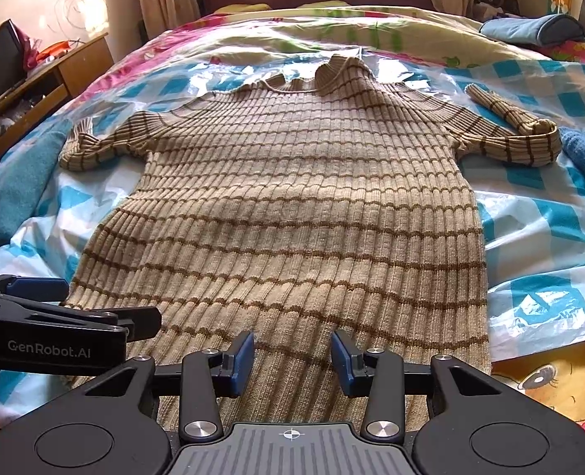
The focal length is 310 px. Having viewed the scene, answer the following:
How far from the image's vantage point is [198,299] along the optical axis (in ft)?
0.663

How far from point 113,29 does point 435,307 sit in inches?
101.34

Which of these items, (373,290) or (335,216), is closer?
(373,290)

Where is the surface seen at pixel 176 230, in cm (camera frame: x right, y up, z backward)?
(-9.8, 0.7, -25.2)

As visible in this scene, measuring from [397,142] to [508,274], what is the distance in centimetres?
18.9

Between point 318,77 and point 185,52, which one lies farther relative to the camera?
point 185,52

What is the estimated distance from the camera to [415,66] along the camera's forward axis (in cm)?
49.7

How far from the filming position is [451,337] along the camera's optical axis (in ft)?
0.546

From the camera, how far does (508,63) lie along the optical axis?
1.435 feet

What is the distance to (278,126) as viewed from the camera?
366 mm

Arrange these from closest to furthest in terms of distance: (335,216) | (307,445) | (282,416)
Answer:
(307,445)
(282,416)
(335,216)

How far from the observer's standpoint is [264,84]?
45.8 centimetres

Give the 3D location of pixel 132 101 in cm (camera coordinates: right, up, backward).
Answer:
(-31.1, 27.4, -51.2)

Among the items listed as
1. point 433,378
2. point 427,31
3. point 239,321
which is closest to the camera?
point 433,378

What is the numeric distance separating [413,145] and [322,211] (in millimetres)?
153

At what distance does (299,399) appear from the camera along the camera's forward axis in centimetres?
15.0

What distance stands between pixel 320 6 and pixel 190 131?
177.7 cm

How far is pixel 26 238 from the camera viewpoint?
27.2 centimetres

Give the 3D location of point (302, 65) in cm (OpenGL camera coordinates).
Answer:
(1.9, 33.4, -53.6)

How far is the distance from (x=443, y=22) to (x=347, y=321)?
1.153m

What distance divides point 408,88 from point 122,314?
0.449 m

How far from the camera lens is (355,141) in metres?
0.321
